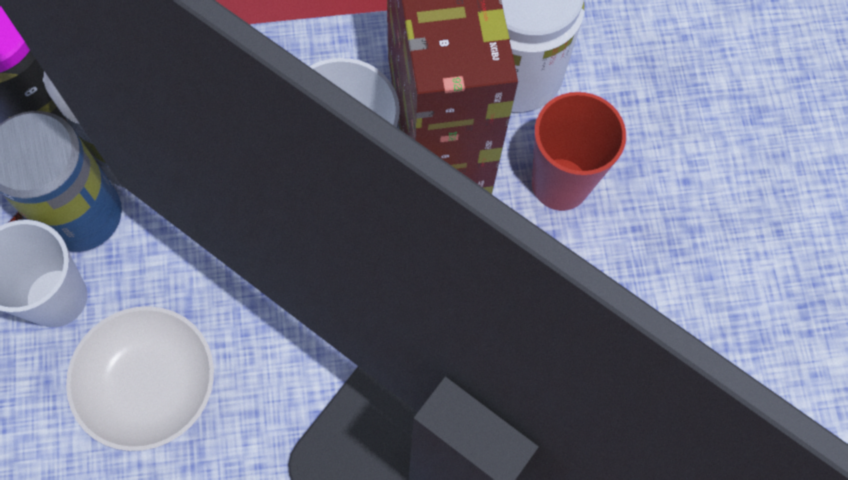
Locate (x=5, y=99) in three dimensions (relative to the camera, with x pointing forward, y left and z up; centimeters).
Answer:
(72.3, 30.3, 10.2)

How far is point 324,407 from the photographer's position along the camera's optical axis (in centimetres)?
75.4

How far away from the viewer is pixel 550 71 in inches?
30.74

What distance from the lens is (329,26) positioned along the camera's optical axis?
2.841 ft

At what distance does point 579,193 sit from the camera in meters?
0.766

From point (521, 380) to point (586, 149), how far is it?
0.427 metres

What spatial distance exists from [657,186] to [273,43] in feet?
1.883

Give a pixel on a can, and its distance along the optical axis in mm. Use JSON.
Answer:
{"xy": [56, 180], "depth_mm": 681}

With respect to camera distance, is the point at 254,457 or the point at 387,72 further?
the point at 387,72

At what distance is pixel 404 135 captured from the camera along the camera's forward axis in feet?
0.954

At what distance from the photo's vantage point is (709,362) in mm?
270

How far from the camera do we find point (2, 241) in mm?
720

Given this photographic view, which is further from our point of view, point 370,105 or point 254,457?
point 370,105

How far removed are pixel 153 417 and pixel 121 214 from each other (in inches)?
6.57

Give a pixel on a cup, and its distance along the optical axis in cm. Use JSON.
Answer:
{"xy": [574, 145], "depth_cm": 80.1}

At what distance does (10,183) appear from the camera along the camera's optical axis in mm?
678

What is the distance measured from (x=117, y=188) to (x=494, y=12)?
0.359 meters

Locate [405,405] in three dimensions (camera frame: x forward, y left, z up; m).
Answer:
(0.746, 0.014, -0.124)

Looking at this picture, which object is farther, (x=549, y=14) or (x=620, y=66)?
(x=620, y=66)
